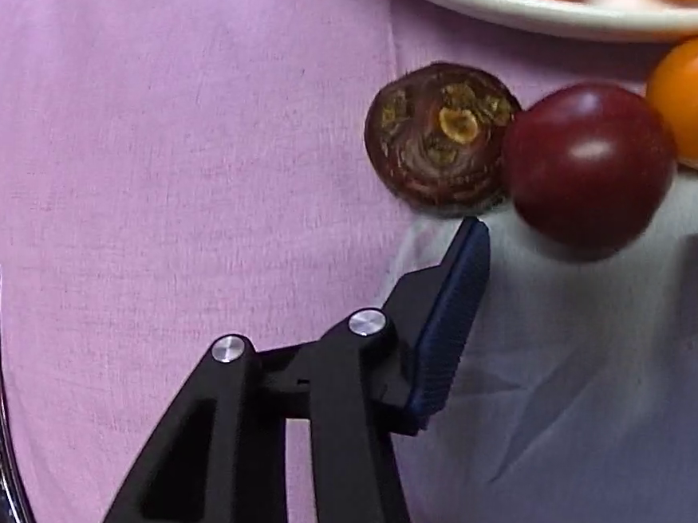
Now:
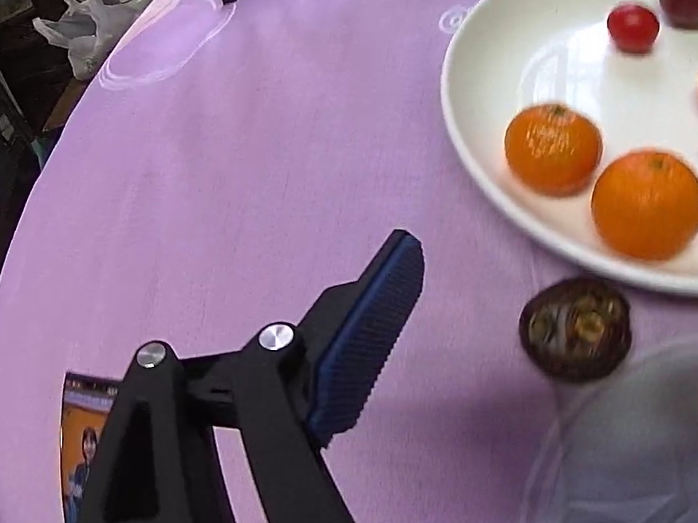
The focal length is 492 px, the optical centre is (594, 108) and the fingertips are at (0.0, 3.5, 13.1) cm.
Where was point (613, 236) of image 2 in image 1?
out of view
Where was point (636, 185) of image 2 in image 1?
out of view
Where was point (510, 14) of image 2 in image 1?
out of view
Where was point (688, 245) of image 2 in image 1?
out of view
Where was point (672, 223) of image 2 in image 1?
out of view
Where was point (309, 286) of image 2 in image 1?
[150, 92]
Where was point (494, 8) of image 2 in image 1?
out of view
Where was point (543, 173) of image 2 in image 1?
out of view
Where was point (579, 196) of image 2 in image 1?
out of view
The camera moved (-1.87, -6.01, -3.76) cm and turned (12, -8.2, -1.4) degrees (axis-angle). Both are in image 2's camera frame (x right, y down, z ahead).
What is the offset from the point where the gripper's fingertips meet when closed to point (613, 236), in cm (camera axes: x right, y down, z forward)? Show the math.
In image 1: out of view, so can't triangulate
Estimated depth ~ 18.3 cm
Right of the camera = (x - centre x) * depth / focal length = (613 - 594) * 18.3 / 492 = 0.7 cm
Down from the camera = (y - centre y) * depth / focal length = (236 - 108) * 18.3 / 492 = 4.8 cm
Offset = (right, down, depth) - fingertips = (0.7, 4.8, 18.3) - (0.0, 3.5, 13.1) = (0.7, 1.3, 5.2) cm
Between the fingers? no
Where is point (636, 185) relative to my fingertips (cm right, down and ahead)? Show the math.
In image 1: out of view, so can't triangulate
Estimated depth ~ 18.2 cm
Right of the camera = (x - centre x) * depth / focal length = (636 - 594) * 18.2 / 492 = 1.6 cm
Down from the camera = (y - centre y) * depth / focal length = (185 - 108) * 18.2 / 492 = 2.8 cm
Offset = (right, down, depth) - fingertips = (1.6, 2.8, 18.2) - (0.0, 3.5, 13.1) = (1.6, -0.7, 5.1) cm
Between the fingers? no
